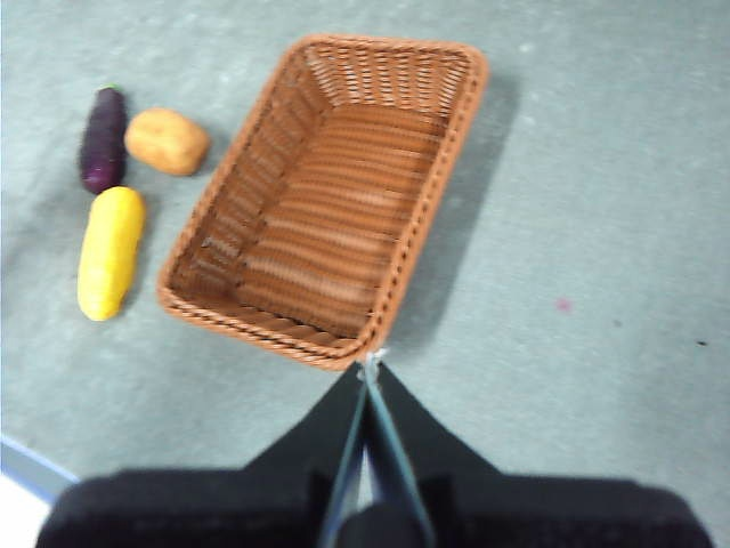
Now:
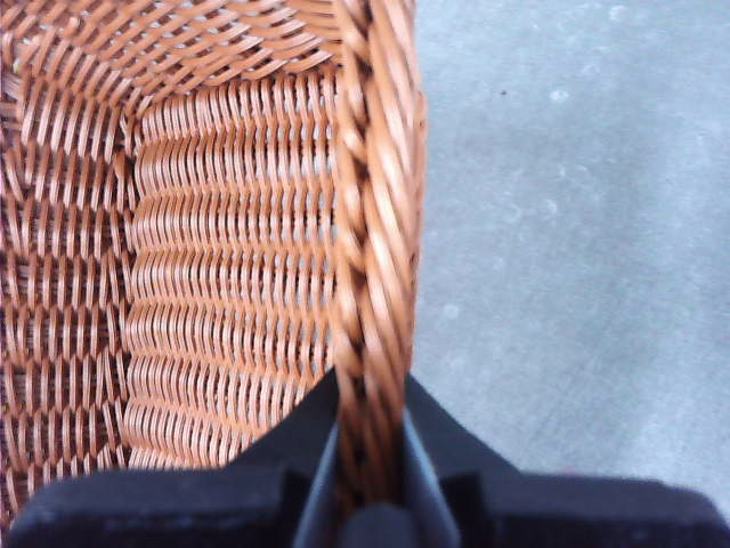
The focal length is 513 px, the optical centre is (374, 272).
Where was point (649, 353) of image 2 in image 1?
[617, 210]
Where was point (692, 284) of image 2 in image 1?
[646, 158]
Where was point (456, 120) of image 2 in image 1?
hidden
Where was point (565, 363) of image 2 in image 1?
[549, 227]
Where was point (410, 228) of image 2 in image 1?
moved
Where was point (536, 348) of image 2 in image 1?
[525, 220]
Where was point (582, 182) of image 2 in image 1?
[550, 101]
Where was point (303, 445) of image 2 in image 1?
on the gripper
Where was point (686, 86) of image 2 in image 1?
[624, 28]
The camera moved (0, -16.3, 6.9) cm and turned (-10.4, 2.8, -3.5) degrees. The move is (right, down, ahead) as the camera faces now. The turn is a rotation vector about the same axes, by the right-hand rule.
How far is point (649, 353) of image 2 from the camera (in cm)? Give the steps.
Same point in image 1: (617, 210)
Lens distortion: small
Without the rotation = (617, 210) rotated by (10.4, -2.8, 3.5) degrees = (601, 130)
Shift in y = 130 − 353 = -223 px
Pixels from centre = 130 − 272 = -142 px
Depth = (focal length × move down − pixels from centre × move ahead) ÷ shift = (513 × (-16.3) − (-142) × 6.9) ÷ (-223) = (-8361.9 − (-979.8)) ÷ (-223) = -7382.1 ÷ (-223) = 33.1 cm
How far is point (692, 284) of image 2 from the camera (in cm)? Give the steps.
Same point in image 1: (646, 158)
Lens distortion: small
Without the rotation = (646, 158) rotated by (10.4, -2.8, 3.5) degrees = (638, 77)
Shift in y = 77 − 284 = -207 px
Pixels from centre = 77 − 272 = -195 px
Depth = (focal length × move down − pixels from centre × move ahead) ÷ shift = (513 × (-16.3) − (-195) × 6.9) ÷ (-207) = (-8361.9 − (-1345.5)) ÷ (-207) = -7016.4 ÷ (-207) = 33.9 cm
